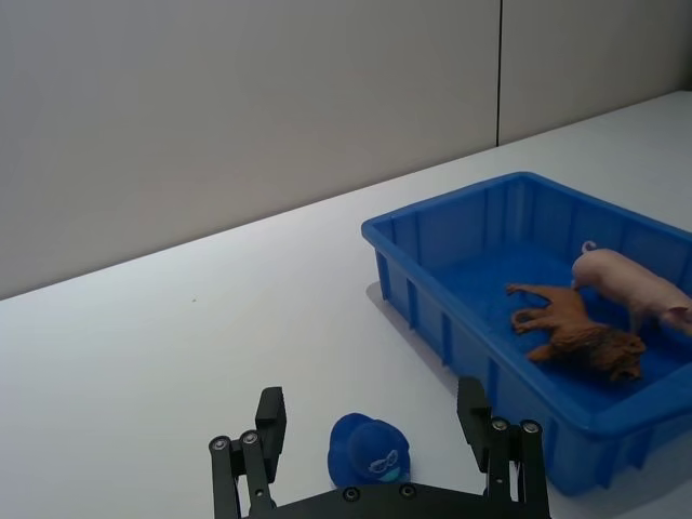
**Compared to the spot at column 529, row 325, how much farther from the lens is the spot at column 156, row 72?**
approximately 16cm

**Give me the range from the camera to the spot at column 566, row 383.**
approximately 27cm

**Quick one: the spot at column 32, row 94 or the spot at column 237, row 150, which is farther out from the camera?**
the spot at column 237, row 150

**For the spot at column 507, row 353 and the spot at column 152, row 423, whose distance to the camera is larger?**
the spot at column 152, row 423

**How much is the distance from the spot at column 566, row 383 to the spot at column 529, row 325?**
approximately 4cm

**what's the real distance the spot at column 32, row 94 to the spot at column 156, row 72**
approximately 12cm

